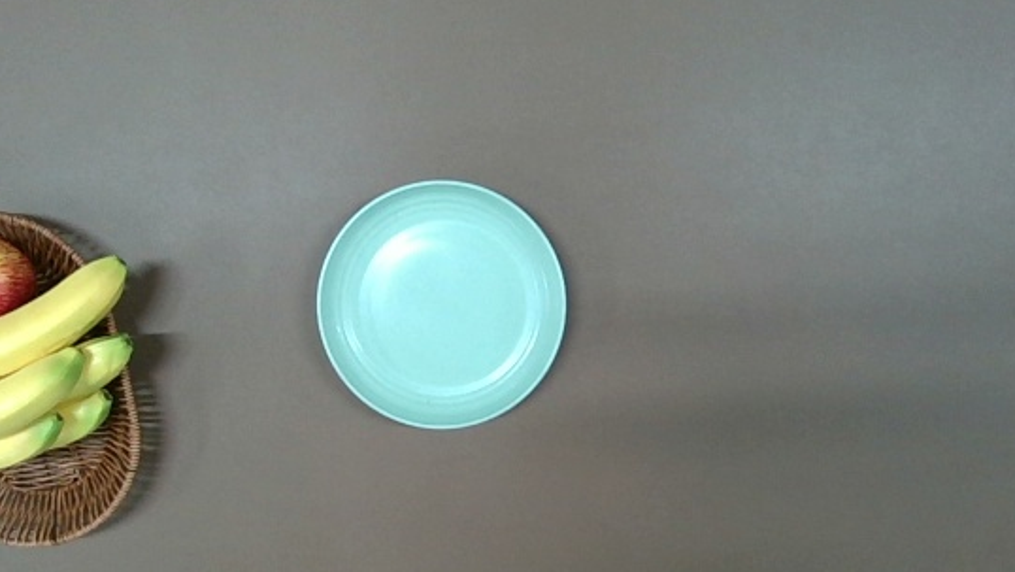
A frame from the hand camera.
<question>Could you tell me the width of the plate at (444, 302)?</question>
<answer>Around 20.0 cm.</answer>
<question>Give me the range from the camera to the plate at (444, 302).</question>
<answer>Around 60.3 cm.</answer>
